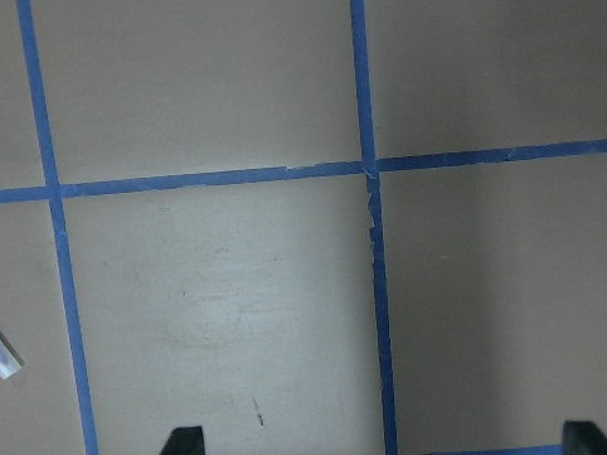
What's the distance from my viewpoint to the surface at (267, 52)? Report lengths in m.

approx. 0.429 meters

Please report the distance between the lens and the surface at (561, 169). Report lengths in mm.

approx. 428 millimeters

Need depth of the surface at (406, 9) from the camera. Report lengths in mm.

approx. 418 millimeters

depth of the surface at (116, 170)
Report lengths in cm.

approx. 44.9 centimeters

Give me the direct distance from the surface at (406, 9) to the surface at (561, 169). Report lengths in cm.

approx. 16.5 centimeters

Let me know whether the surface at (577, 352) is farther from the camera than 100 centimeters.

nope

